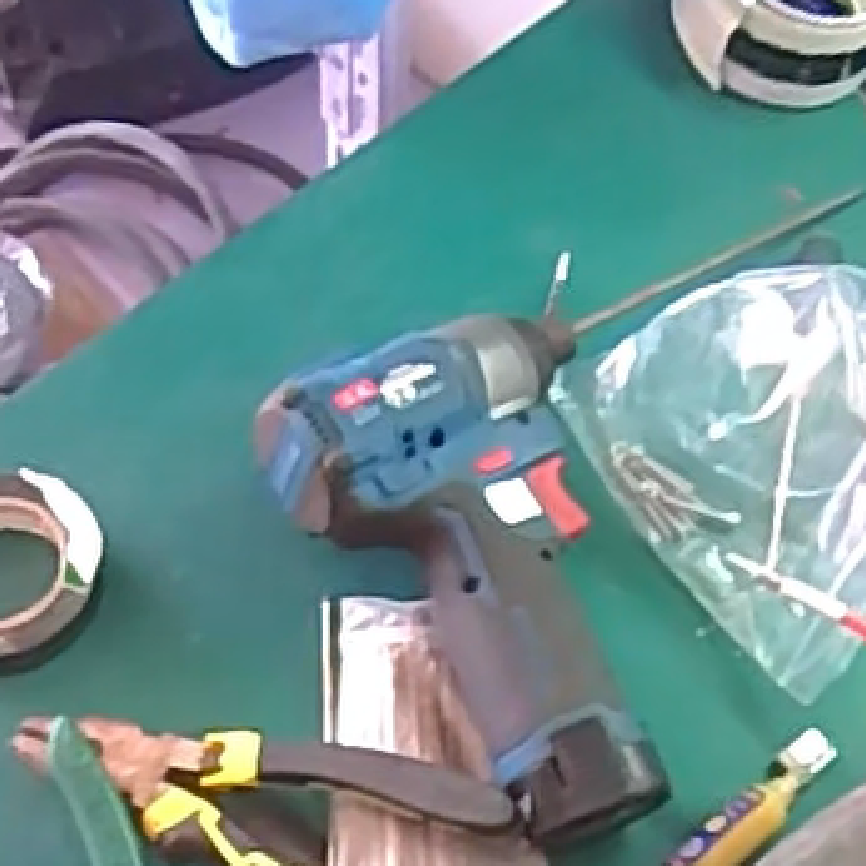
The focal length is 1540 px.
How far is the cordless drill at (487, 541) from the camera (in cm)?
53.9
